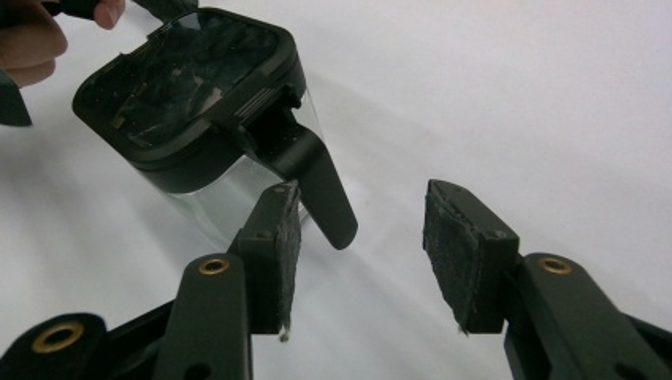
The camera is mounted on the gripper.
Work out how far the spot at (568, 174) is from the camera's viewpoint.

About 17.2 cm

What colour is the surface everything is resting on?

White

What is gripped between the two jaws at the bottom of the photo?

Nothing, the jaws are open

Please report the distance between the lens and the spot at (308, 274).

About 16.7 cm

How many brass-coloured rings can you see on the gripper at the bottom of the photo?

There are three brass-coloured rings.

The lid at (190, 87): more than 7 cm from the lens or not?

Yes

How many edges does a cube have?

A cube has twelve edges.

